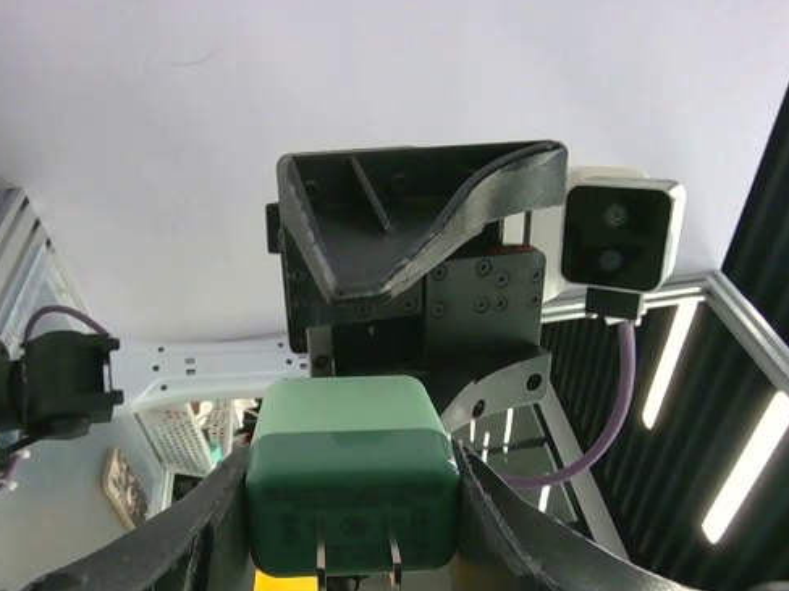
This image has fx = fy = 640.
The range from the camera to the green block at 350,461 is 11.8 centimetres.
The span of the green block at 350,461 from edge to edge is 3.9 centimetres.
